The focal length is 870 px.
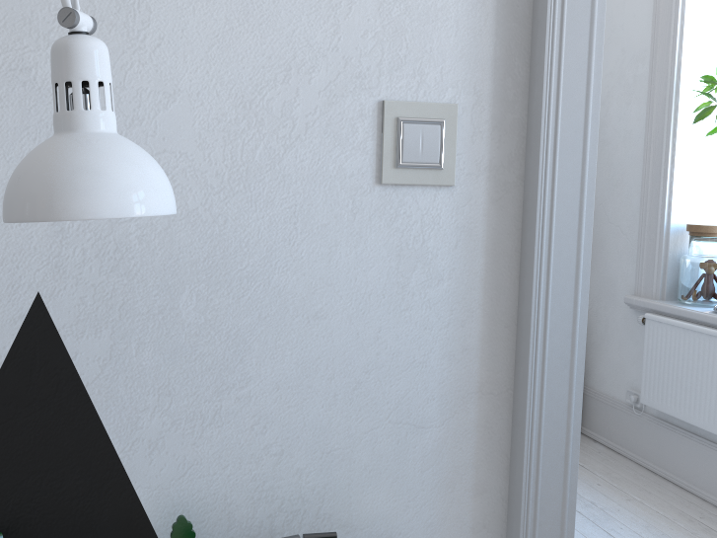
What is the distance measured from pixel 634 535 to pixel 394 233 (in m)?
2.20

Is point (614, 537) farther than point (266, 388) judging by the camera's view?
Yes

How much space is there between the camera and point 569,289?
143 centimetres

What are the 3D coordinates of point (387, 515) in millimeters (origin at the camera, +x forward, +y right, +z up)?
(1431, 47, -405)

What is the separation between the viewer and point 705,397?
3.45 m

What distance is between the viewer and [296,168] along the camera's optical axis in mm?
1335

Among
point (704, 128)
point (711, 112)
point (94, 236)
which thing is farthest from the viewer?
point (704, 128)

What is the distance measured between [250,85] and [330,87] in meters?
0.12

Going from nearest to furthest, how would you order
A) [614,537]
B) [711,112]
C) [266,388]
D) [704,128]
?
[266,388]
[614,537]
[711,112]
[704,128]

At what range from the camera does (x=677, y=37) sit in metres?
3.76

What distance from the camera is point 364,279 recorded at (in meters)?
1.38

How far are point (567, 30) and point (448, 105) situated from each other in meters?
0.22

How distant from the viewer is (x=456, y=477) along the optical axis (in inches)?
57.4

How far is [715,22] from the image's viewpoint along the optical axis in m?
3.78

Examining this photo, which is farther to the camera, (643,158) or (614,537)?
(643,158)

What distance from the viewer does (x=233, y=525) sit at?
4.47 feet

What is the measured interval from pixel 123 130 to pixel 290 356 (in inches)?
16.7

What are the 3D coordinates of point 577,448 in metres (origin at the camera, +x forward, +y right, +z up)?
(1.46, 0.36, -0.30)

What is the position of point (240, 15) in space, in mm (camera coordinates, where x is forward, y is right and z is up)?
(1290, -175, 373)

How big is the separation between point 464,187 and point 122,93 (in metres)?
0.55

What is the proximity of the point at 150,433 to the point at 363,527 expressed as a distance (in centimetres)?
38

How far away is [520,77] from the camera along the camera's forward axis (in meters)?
1.42

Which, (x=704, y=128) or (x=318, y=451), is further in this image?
(x=704, y=128)
